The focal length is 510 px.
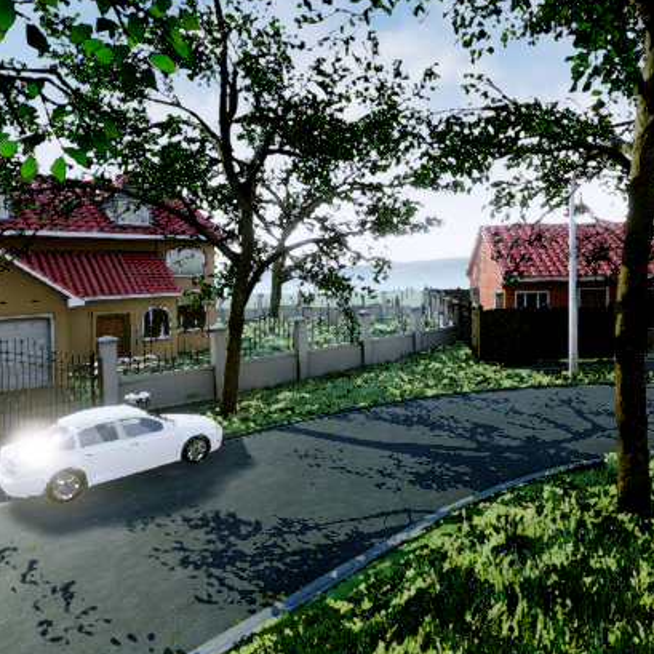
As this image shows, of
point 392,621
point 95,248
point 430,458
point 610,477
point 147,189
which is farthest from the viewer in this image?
point 95,248

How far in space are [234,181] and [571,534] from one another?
13.6 metres

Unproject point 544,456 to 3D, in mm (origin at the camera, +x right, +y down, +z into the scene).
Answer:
(5200, 3036, 11943)

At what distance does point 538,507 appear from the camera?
9.40m

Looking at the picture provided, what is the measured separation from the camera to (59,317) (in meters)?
19.6

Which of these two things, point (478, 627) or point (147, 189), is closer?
point (478, 627)

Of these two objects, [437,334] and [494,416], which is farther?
[437,334]

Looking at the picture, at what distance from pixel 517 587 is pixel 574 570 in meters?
1.01

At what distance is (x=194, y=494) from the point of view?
36.4 feet

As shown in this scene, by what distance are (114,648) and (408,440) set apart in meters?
8.27

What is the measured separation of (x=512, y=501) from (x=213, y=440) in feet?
23.6

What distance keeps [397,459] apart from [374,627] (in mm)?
5673

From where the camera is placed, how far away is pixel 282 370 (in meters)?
20.9

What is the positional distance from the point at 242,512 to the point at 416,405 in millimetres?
8274

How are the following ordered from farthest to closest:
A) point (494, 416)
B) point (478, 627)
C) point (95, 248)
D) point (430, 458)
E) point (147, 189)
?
point (95, 248), point (147, 189), point (494, 416), point (430, 458), point (478, 627)

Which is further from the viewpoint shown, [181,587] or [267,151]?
[267,151]

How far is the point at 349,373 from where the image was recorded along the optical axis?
22.1 meters

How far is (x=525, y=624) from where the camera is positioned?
6.08 m

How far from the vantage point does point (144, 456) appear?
1209 centimetres

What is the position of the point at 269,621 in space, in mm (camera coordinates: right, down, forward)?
(-677, 3687, 6924)

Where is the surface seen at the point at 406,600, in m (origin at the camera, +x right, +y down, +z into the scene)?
(1.12, 3.64, 7.13)

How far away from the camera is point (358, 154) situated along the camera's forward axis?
15.1 m

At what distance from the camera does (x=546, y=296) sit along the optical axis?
27.8m
